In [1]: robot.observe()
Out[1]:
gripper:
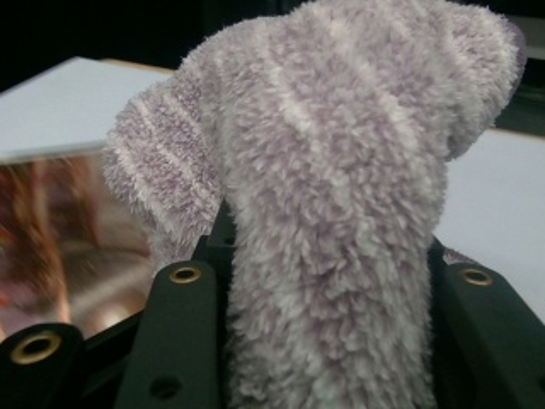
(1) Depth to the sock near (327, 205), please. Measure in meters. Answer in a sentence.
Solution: It's roughly 0.069 metres from the lens.
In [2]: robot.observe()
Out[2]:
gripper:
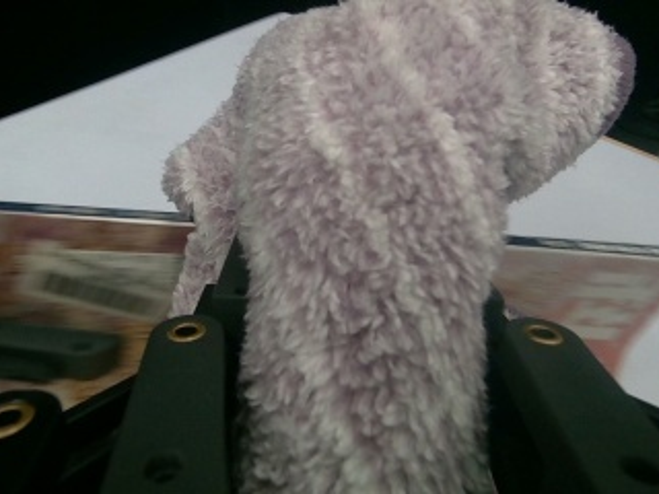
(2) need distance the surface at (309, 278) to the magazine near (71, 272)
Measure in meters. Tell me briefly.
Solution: About 0.087 metres apart.
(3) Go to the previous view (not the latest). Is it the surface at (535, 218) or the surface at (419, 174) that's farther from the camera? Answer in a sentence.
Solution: The surface at (535, 218) is deeper.
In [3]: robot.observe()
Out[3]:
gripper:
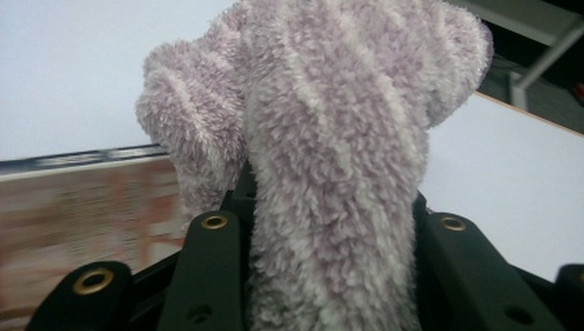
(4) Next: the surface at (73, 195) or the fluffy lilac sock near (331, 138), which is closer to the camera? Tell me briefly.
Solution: Going with the fluffy lilac sock near (331, 138).
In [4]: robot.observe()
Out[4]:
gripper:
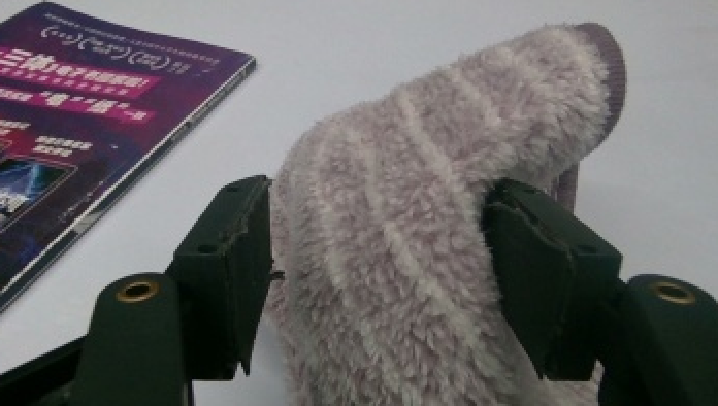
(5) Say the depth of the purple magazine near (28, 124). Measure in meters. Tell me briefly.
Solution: Estimated at 0.230 metres.
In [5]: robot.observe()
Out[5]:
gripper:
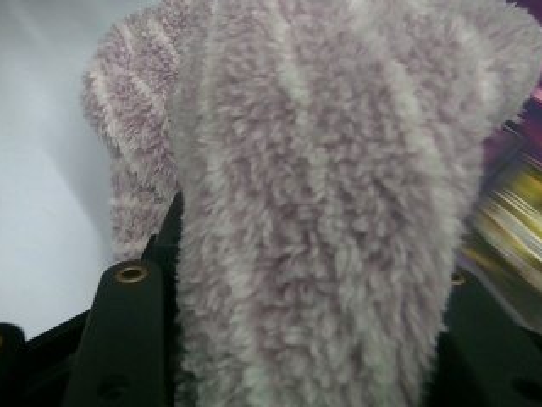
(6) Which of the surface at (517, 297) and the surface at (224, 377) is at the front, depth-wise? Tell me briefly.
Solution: Looks like the surface at (224, 377).
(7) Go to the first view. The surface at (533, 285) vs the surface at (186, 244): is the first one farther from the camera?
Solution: yes
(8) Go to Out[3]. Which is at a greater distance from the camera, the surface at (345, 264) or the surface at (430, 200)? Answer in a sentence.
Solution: It's the surface at (430, 200).
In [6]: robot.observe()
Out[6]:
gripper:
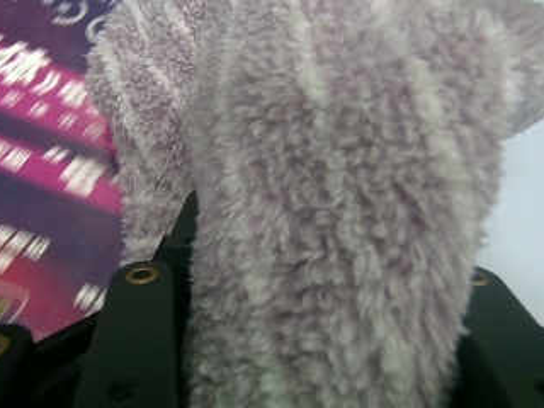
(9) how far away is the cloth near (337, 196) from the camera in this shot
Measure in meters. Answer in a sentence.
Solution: It's roughly 0.063 metres from the lens.
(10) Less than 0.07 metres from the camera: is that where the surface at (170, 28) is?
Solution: no
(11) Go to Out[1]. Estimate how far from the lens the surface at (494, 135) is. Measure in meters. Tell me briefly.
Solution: 0.382 metres from the camera.
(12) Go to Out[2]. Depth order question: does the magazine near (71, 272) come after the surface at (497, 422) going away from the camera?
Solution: yes
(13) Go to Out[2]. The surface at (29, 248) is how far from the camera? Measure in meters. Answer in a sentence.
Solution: It's roughly 0.116 metres from the lens.
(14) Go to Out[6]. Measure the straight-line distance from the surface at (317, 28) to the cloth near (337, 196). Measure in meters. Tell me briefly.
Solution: Looks like 0.035 metres.
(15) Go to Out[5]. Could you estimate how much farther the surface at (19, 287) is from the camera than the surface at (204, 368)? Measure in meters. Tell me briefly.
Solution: About 0.051 metres further away.
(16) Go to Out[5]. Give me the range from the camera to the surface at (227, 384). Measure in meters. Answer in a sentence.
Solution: I'd say 0.061 metres.
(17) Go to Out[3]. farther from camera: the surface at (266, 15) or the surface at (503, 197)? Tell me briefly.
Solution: The surface at (503, 197).
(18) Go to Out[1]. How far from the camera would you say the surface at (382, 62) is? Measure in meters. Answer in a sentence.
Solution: Its depth is about 0.084 metres.
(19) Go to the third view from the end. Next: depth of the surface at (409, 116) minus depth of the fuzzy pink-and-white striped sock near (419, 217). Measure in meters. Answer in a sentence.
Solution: The surface at (409, 116) is 0.027 metres farther back.
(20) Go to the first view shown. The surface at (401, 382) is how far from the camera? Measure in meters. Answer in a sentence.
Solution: It's about 0.063 metres away.
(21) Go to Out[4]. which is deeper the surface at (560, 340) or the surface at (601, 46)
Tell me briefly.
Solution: The surface at (601, 46), I'd say.
